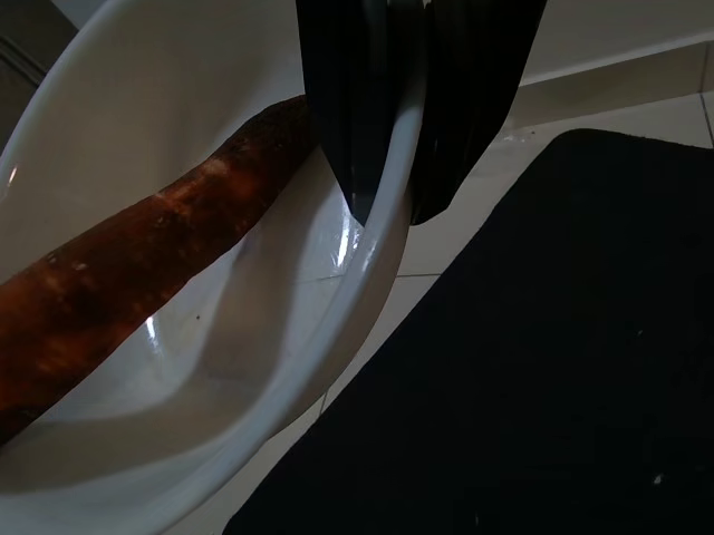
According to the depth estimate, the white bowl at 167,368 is 14.5 centimeters from the camera.
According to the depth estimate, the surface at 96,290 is 13.6 centimeters from the camera.
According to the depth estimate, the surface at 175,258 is 12.9 centimeters from the camera.
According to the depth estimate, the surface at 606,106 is 88.8 centimeters from the camera.
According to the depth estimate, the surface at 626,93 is 86.4 centimeters from the camera.
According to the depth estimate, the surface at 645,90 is 86.1 centimeters from the camera.
